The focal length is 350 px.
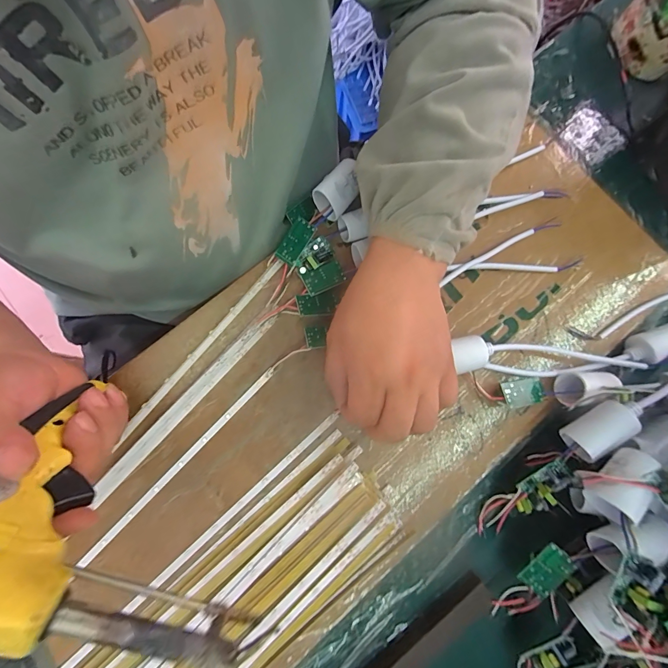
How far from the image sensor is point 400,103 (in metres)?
0.24

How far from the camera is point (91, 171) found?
22.4 cm

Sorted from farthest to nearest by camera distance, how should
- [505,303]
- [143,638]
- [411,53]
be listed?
[505,303] > [411,53] > [143,638]

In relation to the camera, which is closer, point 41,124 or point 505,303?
point 41,124

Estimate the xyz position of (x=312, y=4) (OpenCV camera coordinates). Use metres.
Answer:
(-0.012, -0.185, 0.197)

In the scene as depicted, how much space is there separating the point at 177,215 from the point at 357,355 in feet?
0.56

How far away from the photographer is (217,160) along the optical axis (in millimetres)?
252

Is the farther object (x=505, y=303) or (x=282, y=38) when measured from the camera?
(x=505, y=303)

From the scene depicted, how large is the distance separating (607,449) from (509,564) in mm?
127

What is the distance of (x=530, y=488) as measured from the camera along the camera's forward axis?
267 millimetres

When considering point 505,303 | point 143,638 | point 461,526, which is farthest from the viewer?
point 505,303

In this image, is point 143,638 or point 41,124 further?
point 41,124

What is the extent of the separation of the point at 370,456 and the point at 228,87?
0.28m

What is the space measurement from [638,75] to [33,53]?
1.688 feet

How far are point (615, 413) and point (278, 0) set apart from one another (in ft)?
1.12

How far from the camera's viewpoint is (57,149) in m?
0.20

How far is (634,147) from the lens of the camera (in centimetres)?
35.3

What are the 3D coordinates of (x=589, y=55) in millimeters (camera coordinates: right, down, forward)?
(263, -287, 363)

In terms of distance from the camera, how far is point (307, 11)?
199 mm

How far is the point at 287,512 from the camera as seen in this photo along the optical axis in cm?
26.7

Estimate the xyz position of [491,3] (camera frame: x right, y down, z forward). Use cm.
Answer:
(9.9, -20.7, 22.1)

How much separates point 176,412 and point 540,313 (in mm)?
325

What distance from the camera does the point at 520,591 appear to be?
26.0cm
